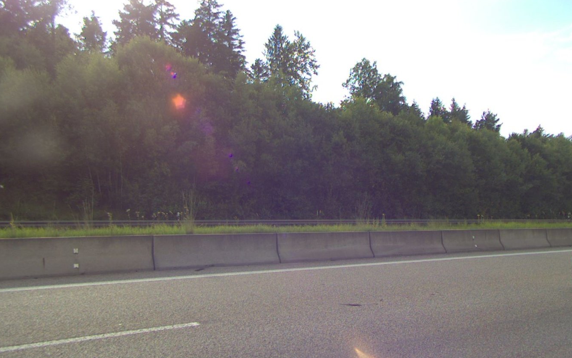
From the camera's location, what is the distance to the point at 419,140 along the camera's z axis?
48.6m

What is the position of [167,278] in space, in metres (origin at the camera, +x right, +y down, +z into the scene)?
(-2.45, 1.97, 8.53)

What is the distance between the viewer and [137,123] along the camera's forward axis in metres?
30.0

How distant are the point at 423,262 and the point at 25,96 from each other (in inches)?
1062

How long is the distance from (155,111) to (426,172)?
98.4ft

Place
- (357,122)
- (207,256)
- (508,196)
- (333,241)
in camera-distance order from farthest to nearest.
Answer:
(508,196)
(357,122)
(333,241)
(207,256)

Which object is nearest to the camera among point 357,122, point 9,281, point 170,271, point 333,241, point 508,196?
point 9,281

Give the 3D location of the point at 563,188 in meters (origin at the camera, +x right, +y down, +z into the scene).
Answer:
(39.91, 1.35, 62.76)

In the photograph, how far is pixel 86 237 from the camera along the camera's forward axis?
9255 mm

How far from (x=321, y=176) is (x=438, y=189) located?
57.2ft

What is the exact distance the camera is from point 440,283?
8542 millimetres

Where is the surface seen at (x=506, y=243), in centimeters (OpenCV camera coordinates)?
(900, 256, 1761)

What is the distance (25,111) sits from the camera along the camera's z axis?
87.1 ft

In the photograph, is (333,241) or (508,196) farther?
(508,196)

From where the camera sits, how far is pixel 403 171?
46.1 meters

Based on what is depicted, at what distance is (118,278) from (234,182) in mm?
26854

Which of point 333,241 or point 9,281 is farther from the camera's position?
point 333,241

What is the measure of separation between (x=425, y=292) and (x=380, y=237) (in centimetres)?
651

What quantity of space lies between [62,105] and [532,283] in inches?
1145

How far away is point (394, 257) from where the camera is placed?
1287 centimetres

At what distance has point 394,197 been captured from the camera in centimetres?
4403

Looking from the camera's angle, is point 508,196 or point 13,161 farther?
point 508,196

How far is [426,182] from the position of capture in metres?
49.0
